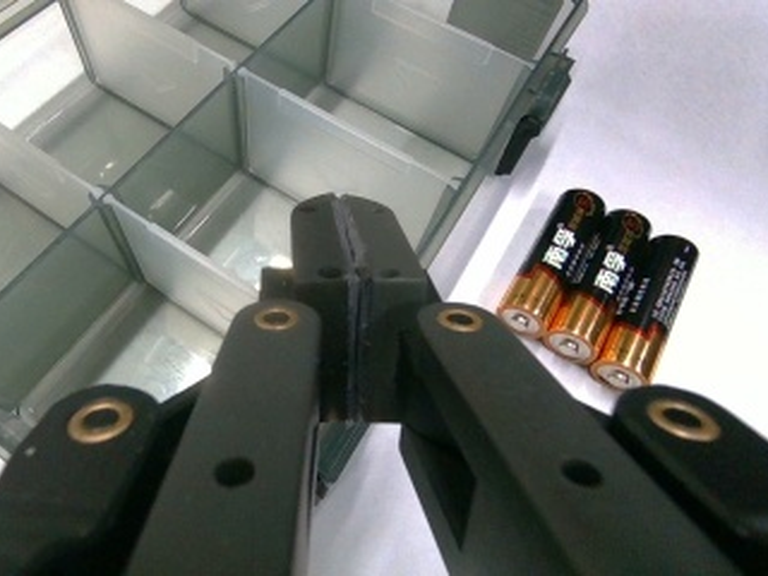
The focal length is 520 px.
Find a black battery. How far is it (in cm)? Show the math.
Pixel: (582, 322)
Endpoints: (577, 273), (620, 294)
Apparent span = √((620 - 577)² + (294 - 273)²) = 48 px
Real span ≈ 1.2 cm
Depth = focal length · real span / apparent span = 520 · 1.2 / 48 = 13.0 cm
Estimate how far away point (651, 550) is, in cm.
4.0
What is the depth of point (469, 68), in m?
0.149
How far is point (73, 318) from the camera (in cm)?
13.1
